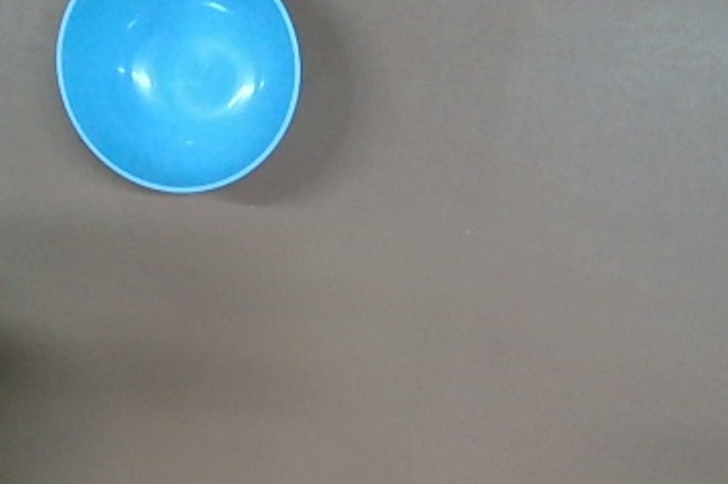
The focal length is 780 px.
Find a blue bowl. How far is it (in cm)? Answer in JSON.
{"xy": [176, 63], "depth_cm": 47.1}
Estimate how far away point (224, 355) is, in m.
0.52
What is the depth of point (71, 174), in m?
0.50
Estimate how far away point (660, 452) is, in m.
0.53
